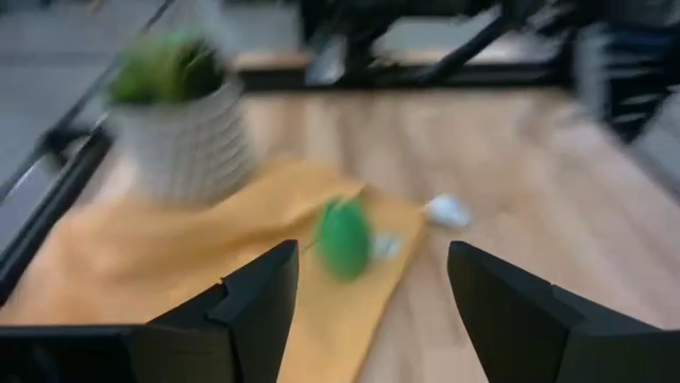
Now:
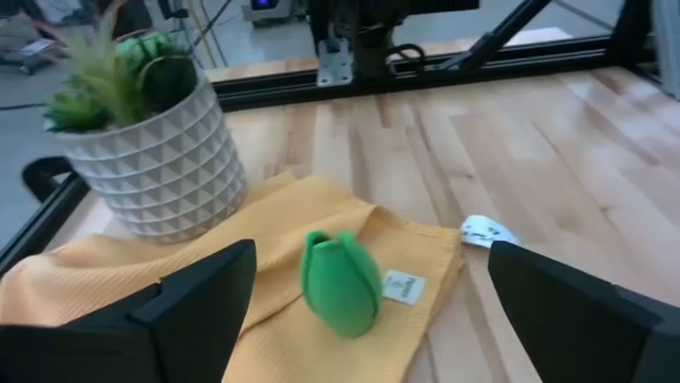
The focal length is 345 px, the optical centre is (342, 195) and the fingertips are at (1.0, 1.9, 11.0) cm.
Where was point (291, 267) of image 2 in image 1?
[296, 229]
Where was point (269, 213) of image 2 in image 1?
[277, 187]
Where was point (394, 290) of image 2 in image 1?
[378, 249]
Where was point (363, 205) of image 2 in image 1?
[355, 185]
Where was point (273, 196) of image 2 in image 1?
[279, 174]
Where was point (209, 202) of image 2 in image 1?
[225, 176]
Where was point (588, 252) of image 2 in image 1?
[516, 228]
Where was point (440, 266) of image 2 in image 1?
[411, 233]
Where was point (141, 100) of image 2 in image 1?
[183, 90]
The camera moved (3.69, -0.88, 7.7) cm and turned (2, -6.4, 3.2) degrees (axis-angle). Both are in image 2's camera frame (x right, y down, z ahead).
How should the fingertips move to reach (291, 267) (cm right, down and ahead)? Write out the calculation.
In image 1: (296, 229)
Lens distortion: small
With the camera's turn undone = (296, 229) rotated by (-2, 6.4, -3.2) degrees = (337, 242)
Shift in x = 337 - 291 = 46 px
Pixels from centre = 337 - 342 = -5 px
Depth = (focal length · move right - pixels from centre · move ahead) / shift = (345 · 3.69 - (-5) · 7.7) / 46 = (1273.05 - (-38.5)) / 46 = 1311.55 / 46 = 28.5 cm
Right of the camera = (x - centre x) · depth / focal length = (291 - 342) · 28.5 / 345 = -4.2 cm
Down from the camera = (y - centre y) · depth / focal length = (267 - 195) · 28.5 / 345 = 5.9 cm
From the fingertips = (right, down, depth) - fingertips = (-4.2, 5.9, 28.5) - (1.0, 1.9, 11.0) = (-5.2, 4.0, 17.5) cm
If I closed now, would that point be between the fingertips? no
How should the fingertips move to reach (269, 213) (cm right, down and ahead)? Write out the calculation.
In image 1: (277, 187)
Lens distortion: small
With the camera's turn undone = (277, 187) rotated by (-2, 6.4, -3.2) degrees = (316, 202)
Shift in x = 316 - 269 = 47 px
Pixels from centre = 316 - 342 = -26 px
Depth = (focal length · move right - pixels from centre · move ahead) / shift = (345 · 3.69 - (-26) · 7.7) / 47 = (1273.05 - (-200.2)) / 47 = 1473.25 / 47 = 31.3 cm
Right of the camera = (x - centre x) · depth / focal length = (269 - 342) · 31.3 / 345 = -6.6 cm
Down from the camera = (y - centre y) · depth / focal length = (213 - 195) · 31.3 / 345 = 1.6 cm
From the fingertips = (right, down, depth) - fingertips = (-6.6, 1.6, 31.3) - (1.0, 1.9, 11.0) = (-7.6, -0.3, 20.3) cm
If I closed now, would that point be between the fingertips? no
